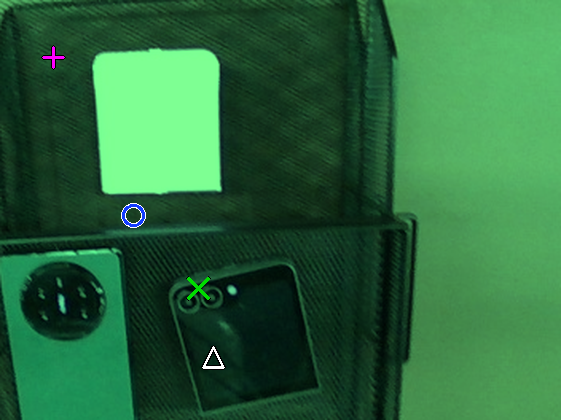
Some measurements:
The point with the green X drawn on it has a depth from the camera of 13 inches.
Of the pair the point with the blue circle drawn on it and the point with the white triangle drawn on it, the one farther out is the point with the blue circle drawn on it.
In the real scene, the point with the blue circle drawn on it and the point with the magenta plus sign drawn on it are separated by 5 inches, point to point.
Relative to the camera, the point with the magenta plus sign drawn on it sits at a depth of 17 inches.
